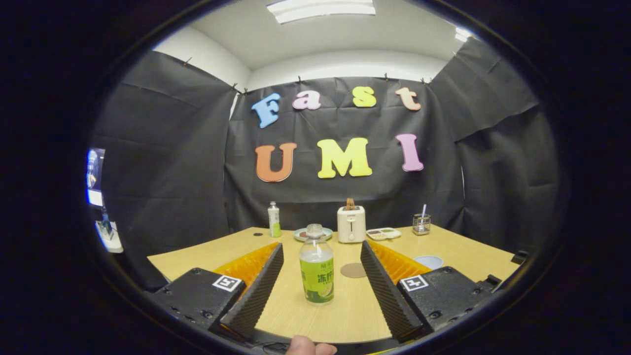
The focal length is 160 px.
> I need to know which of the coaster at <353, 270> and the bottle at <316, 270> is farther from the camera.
The coaster is the more distant one.
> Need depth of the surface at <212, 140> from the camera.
87.3 centimeters, roughly.
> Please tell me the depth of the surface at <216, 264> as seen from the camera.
35.0 centimeters from the camera.
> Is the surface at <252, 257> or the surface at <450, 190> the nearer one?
The surface at <252, 257> sits closer.
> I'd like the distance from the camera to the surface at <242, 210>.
Estimated at 99.8 centimeters.
